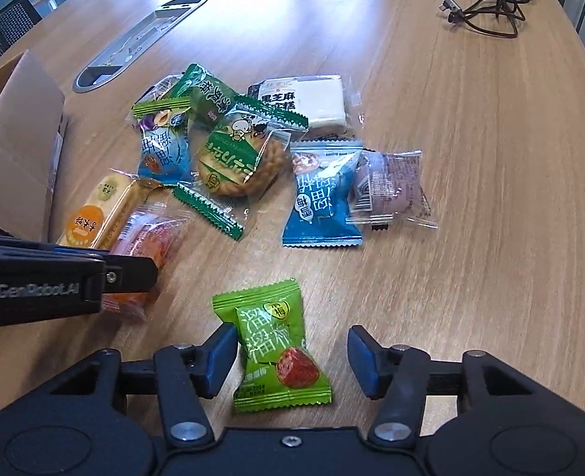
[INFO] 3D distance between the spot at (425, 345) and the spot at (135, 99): 32.4 cm
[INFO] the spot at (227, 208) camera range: 21.6 cm
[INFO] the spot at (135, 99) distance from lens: 30.0 cm
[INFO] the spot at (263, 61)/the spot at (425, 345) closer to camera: the spot at (425, 345)
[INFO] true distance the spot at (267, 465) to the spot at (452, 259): 17.2 cm
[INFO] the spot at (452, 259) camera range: 18.8 cm
